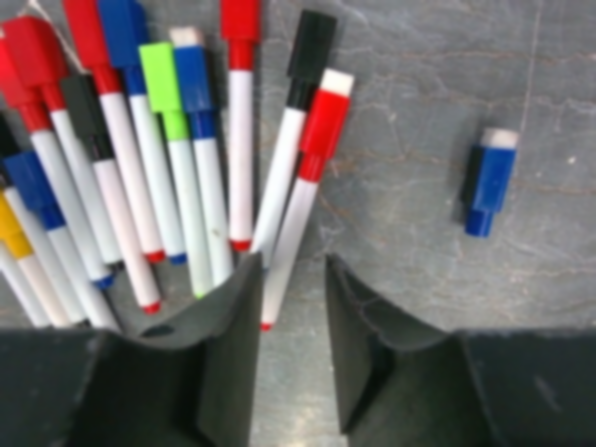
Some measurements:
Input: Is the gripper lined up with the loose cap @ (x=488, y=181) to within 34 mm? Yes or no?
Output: No
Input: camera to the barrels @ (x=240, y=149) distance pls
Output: Somewhere near 143 mm.
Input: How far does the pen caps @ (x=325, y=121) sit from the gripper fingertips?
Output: roughly 58 mm
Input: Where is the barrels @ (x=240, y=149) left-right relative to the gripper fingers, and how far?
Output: That's 20 mm left.
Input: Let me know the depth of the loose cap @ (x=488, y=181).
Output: Approximately 133 mm.
